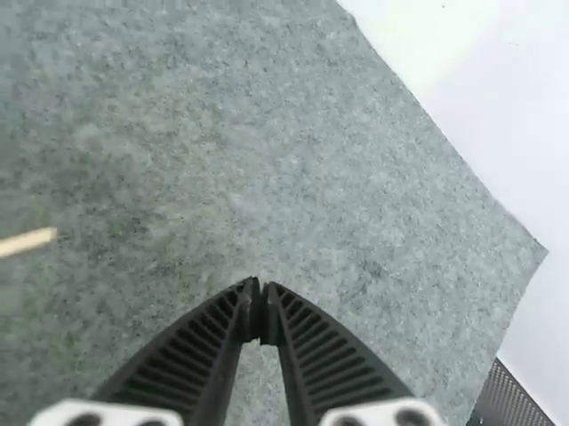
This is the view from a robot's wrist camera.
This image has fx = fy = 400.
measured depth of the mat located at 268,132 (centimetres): 25.4
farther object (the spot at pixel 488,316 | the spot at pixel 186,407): spot at pixel 488,316
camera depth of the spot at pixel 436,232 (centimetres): 29.6
